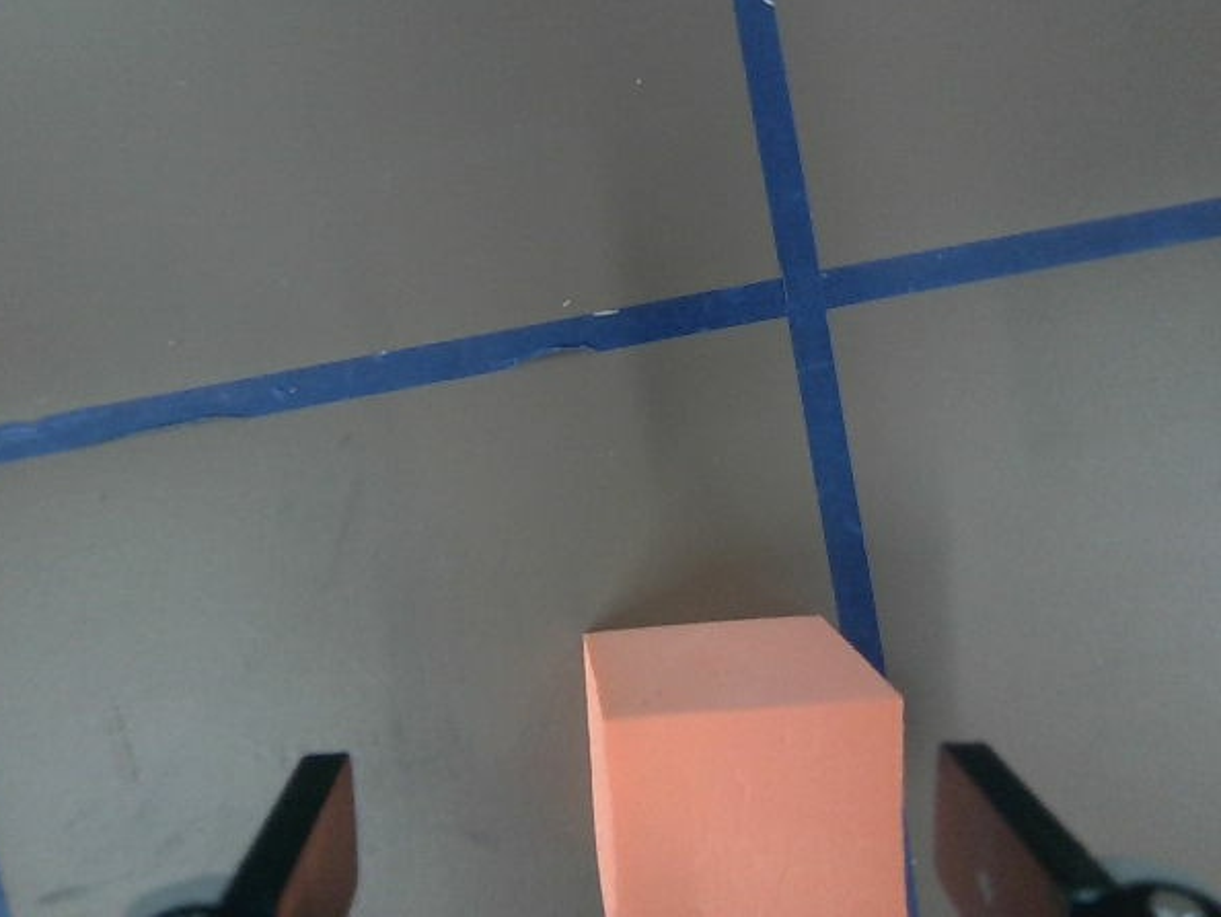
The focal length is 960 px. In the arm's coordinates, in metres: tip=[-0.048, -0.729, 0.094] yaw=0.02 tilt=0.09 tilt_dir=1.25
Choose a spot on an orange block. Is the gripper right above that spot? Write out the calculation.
Orange block: pixel (743, 737)
Spot straight below the gripper: (626, 722)
Offset right in the picture ≈ 0.022 m
Offset up in the picture ≈ -0.003 m
Picture right, in the arm's axes = (cos(yaw), sin(yaw)) = (cos(0.02), sin(0.02)) = (1.000, 0.020)
Picture up, in the arm's axes = (-sin(yaw), cos(yaw)) = (-0.020, 1.000)
Move = offset right × picture right + offset up × picture up = 0.022 × (1.000, 0.020) + (-0.003) × (-0.020, 1.000) = (0.022, -0.003) m
Target = tip + move = (-0.048, -0.729) + (0.022, -0.003) = (-0.026, -0.732) m
Distance to move = √(0.022² + (-0.003)²) = 0.022 m
Lined up (within 0.02 m)? 0.022 ≥ 0.02, so no
